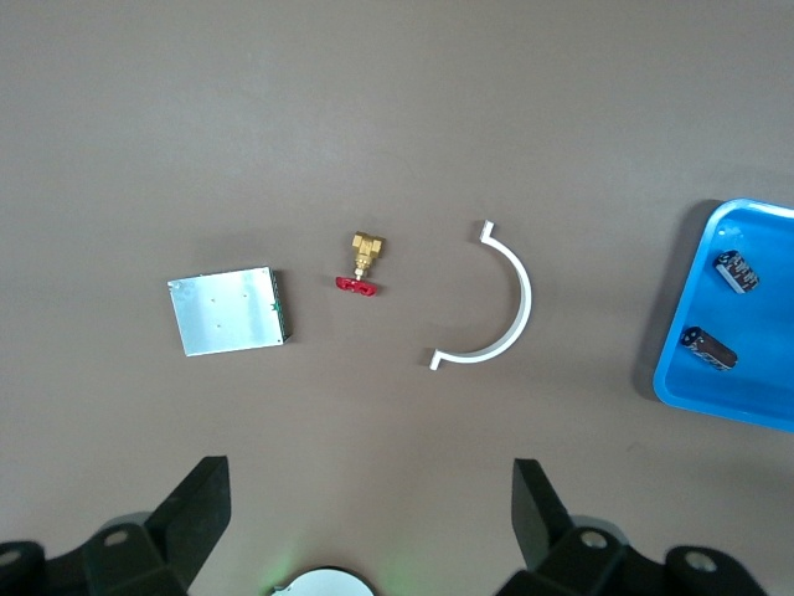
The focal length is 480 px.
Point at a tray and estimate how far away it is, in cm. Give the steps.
Location: (753, 322)
Endpoints: (723, 204), (723, 416)
Apparent size = 416 − 204 = 212 px
Physical size ≈ 26.6 cm
Depth = focal length × physical size ÷ apparent size = 480 × 26.6 ÷ 212 = 60.2 cm
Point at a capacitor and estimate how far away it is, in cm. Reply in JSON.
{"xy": [704, 347], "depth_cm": 58.7}
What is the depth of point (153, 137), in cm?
59.0
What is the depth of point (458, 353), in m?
0.63
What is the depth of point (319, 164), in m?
0.59
